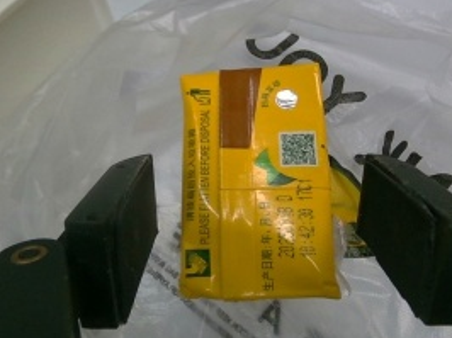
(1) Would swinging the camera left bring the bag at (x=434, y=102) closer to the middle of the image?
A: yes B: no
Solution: B: no
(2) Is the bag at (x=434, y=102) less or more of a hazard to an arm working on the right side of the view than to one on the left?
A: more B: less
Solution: A: more
